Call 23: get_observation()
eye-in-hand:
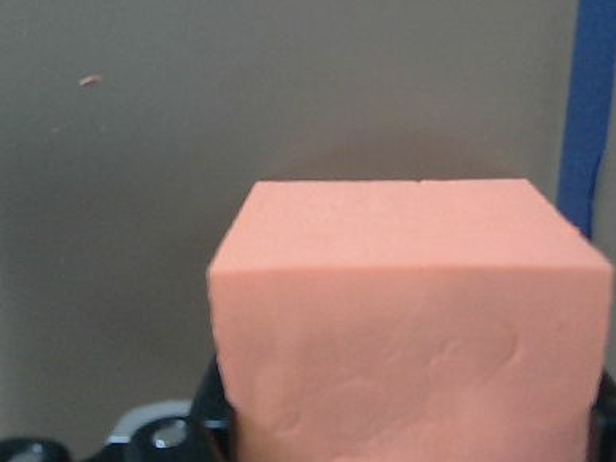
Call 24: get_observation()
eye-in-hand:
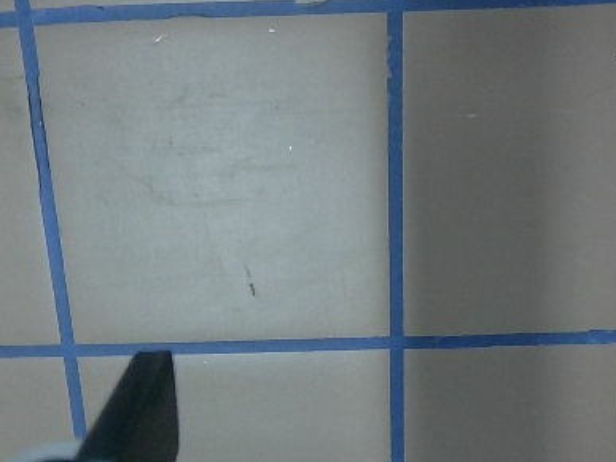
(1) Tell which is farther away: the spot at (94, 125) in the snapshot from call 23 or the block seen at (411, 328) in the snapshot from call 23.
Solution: Probably the spot at (94, 125) in the snapshot from call 23.
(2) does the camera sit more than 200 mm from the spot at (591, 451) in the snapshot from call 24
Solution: Yes.
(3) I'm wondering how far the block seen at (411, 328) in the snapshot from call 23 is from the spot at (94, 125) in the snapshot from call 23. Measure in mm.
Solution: approx 95 mm
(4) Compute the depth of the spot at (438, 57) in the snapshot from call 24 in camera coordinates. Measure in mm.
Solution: Somewhere near 473 mm.
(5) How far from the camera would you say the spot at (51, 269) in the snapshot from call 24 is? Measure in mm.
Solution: Around 540 mm.
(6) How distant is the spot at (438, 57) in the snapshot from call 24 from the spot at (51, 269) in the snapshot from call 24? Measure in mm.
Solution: Looks like 308 mm.
